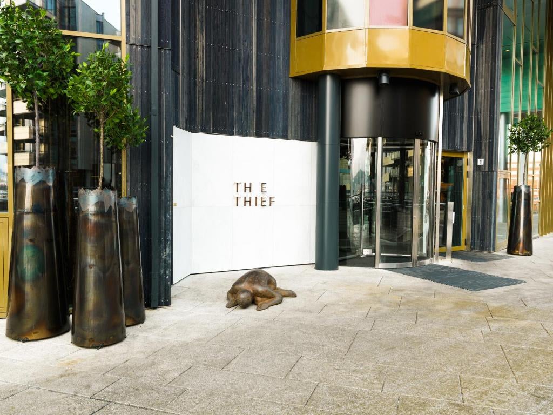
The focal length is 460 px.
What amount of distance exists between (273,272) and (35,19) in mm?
5832

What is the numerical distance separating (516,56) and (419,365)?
12.7 meters

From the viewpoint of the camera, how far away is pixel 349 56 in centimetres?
866

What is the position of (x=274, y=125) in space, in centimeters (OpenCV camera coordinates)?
(-5, -167, 928)

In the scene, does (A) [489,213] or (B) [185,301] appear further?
(A) [489,213]

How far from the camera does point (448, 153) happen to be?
12117 millimetres

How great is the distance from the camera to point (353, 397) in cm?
360

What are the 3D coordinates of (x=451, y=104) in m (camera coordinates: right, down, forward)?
(4.56, -2.68, 11.90)

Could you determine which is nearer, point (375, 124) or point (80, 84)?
point (80, 84)

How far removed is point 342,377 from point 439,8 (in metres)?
7.64

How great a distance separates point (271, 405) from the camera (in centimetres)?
347

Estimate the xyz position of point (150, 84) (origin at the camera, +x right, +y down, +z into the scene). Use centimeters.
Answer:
(-170, -167, 618)

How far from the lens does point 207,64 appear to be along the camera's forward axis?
28.0 feet

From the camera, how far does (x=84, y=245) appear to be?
4.63m

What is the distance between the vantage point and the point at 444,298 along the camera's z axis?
22.8 feet

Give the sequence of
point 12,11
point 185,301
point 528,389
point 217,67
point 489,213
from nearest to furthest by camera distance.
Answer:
point 528,389 → point 12,11 → point 185,301 → point 217,67 → point 489,213

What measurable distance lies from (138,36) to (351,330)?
15.3 feet

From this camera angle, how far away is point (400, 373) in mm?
4105

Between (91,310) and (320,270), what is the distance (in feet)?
17.4

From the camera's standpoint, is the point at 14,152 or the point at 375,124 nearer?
the point at 14,152

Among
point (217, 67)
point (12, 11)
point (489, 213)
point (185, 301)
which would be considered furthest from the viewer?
point (489, 213)

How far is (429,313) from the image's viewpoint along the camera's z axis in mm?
6125

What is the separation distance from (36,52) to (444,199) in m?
10.2
